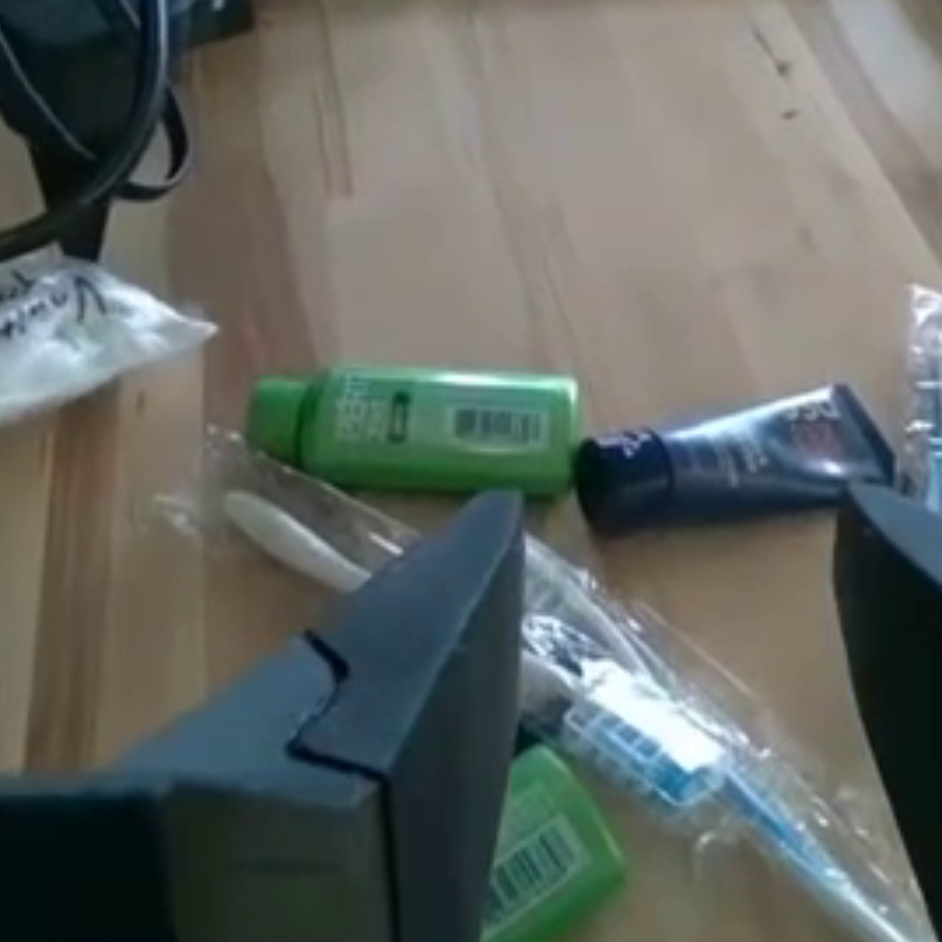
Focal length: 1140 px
If the camera image is displayed rotated a half-turn, which side, left or right, would the green bottle at (x=407, y=432) be on relative to the dark blue tube? Answer: right
The green bottle at (x=407, y=432) is not as close as the dark blue tube to which side edge of the photo, right or left? Answer: right
